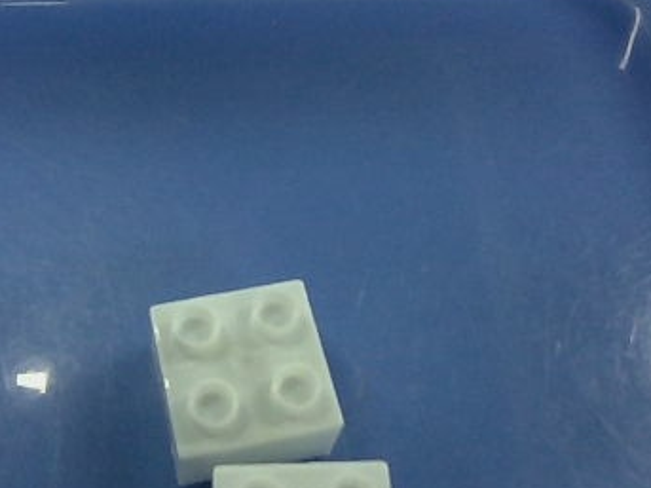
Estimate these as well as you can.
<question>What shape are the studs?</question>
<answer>Round, with hollow centres.</answer>
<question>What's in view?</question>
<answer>Two whitish toy bricks, one cut off by the bottom edge, on a shiny blue surface.</answer>
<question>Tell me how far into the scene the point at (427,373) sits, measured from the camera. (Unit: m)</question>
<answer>0.199 metres.</answer>
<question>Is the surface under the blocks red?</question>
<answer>No, it's blue.</answer>
